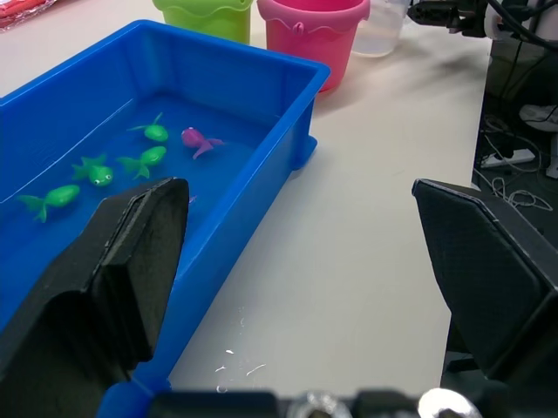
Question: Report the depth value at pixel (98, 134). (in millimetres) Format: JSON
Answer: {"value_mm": 295}

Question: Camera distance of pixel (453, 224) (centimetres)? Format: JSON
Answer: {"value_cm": 7.9}

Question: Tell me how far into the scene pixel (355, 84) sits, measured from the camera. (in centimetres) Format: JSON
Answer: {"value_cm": 40.1}

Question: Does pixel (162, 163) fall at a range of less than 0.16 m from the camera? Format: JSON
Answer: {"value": false}

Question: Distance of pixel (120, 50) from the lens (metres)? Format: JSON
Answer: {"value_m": 0.290}

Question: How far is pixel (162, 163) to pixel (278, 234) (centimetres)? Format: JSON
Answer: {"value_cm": 12.0}

